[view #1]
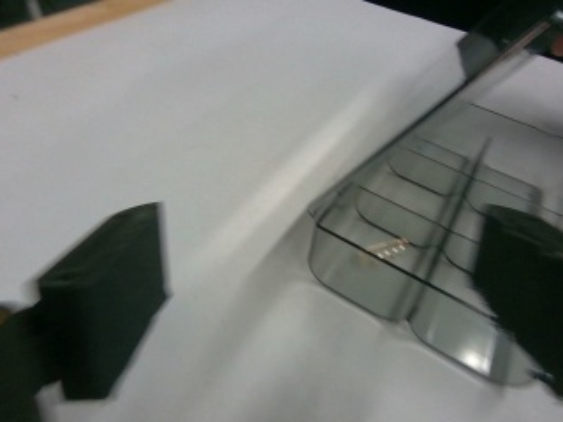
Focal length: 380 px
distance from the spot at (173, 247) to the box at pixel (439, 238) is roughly 168 mm
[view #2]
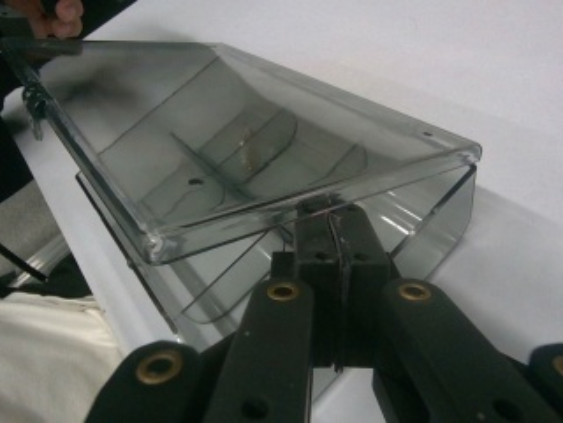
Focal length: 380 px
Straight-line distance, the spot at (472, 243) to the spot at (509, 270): 18 mm.
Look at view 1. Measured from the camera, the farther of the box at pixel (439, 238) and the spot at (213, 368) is the box at pixel (439, 238).
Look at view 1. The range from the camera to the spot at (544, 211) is 276 mm.
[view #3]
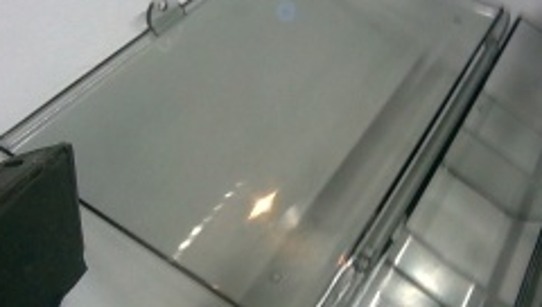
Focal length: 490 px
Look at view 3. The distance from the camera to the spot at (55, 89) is 189 mm.
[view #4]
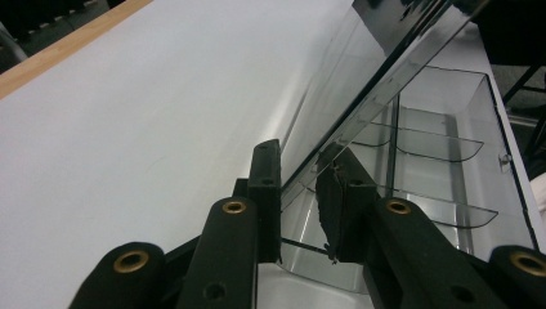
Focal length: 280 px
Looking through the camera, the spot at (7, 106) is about 298 mm away.
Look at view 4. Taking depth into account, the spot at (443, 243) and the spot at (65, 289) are 206 mm apart.
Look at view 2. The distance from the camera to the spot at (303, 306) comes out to 68 mm.
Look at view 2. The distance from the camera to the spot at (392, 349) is 69 mm.
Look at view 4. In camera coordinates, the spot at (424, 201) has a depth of 194 mm.
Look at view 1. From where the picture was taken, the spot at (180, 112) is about 317 mm away.
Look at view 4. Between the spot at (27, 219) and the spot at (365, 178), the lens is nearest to the spot at (365, 178).
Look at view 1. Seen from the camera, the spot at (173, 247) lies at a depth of 226 mm.
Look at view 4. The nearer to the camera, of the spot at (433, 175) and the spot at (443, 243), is the spot at (443, 243).
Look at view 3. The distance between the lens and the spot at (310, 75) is 226 mm.
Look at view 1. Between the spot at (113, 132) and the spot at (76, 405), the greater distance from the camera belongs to the spot at (113, 132).
